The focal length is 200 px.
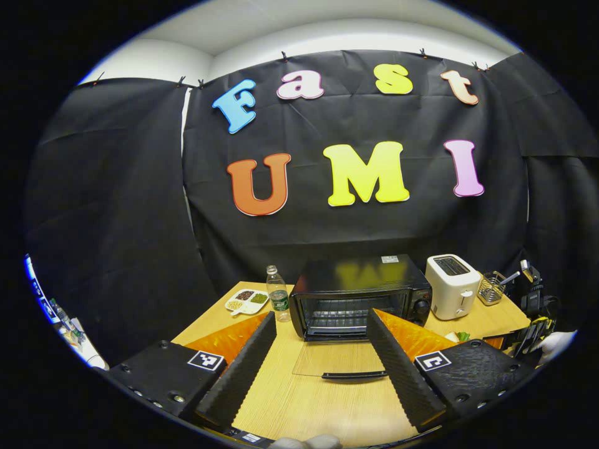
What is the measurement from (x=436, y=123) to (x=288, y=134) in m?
0.683

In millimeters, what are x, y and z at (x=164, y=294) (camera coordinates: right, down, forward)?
(-678, 373, 754)

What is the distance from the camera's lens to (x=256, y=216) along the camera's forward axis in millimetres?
909

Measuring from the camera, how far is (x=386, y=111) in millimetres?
711

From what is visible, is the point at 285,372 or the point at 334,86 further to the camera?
the point at 334,86

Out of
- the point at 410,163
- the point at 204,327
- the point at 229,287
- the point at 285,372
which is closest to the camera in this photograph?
the point at 285,372

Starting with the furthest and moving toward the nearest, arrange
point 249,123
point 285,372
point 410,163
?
point 249,123, point 410,163, point 285,372

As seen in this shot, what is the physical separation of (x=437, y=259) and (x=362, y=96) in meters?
0.863

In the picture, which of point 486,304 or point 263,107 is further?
point 263,107

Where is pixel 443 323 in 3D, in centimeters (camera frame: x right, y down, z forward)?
(40.9, 33.1, 39.6)

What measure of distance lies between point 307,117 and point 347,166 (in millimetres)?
327

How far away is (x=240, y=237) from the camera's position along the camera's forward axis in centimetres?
93.5

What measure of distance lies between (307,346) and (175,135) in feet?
3.898

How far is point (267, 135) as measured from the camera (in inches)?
33.34

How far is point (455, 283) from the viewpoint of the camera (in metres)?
0.375

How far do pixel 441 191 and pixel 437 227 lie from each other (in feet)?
0.589

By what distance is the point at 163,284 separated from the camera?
0.762m

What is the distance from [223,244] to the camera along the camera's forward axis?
968 mm

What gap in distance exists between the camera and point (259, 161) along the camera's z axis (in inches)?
34.46

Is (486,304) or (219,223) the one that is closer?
(486,304)

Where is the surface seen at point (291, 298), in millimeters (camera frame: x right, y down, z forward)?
(-24, 196, 437)

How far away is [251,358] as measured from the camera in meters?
0.087

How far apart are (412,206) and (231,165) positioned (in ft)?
2.791
